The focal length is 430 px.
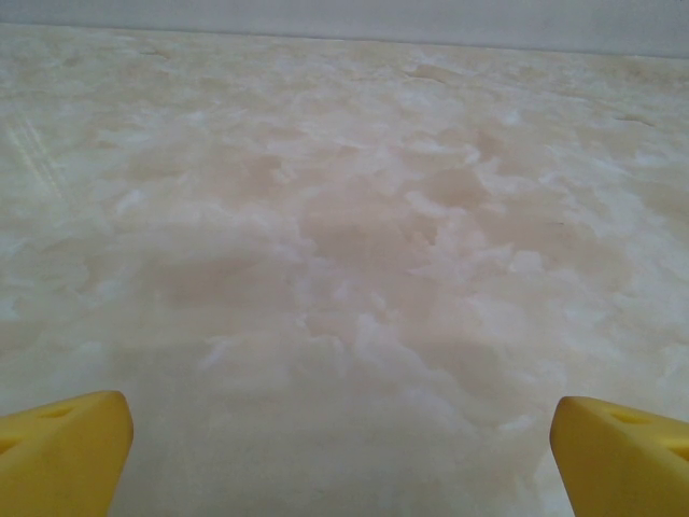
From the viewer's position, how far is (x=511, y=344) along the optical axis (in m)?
0.18

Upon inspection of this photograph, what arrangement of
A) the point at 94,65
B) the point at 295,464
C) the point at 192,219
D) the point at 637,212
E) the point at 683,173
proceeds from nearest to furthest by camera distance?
1. the point at 295,464
2. the point at 192,219
3. the point at 637,212
4. the point at 683,173
5. the point at 94,65

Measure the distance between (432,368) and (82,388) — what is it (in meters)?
0.13

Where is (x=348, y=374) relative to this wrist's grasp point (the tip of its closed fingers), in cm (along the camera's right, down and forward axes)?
(0.3, 1.0, 7.2)

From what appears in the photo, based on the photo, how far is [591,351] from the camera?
0.18 m

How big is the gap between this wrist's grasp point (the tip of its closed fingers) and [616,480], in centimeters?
5.3

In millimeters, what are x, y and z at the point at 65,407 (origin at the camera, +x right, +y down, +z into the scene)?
(-54, 29, 84)

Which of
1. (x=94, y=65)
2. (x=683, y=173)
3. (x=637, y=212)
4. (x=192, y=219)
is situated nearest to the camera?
(x=192, y=219)

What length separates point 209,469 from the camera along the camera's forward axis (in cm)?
14.0

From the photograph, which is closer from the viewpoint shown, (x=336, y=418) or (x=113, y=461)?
(x=113, y=461)

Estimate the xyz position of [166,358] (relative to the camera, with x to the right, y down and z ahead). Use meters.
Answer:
(-0.067, 0.038, 0.165)

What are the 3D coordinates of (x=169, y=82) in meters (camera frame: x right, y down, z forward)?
(-0.121, -0.130, 0.304)

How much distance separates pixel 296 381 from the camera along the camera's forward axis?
0.16 m

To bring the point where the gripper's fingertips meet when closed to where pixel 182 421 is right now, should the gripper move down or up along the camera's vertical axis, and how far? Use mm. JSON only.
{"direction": "down", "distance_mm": 22}

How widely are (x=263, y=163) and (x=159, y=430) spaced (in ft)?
0.51

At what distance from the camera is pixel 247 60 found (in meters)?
0.33

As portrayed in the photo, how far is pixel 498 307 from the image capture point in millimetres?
192

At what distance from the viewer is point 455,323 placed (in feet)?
0.60

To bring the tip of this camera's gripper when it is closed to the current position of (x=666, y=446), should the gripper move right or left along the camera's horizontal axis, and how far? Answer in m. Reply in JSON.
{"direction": "right", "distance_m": 0.054}

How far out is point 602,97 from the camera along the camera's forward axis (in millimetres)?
332

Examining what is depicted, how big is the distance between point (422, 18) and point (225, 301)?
13.60 inches

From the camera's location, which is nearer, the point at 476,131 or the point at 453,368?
the point at 453,368

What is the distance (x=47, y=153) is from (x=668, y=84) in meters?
0.47

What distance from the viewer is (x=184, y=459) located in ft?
0.46

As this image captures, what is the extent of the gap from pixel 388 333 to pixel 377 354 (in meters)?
0.01

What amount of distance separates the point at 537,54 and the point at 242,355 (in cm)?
37.7

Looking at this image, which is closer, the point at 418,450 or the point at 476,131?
the point at 418,450
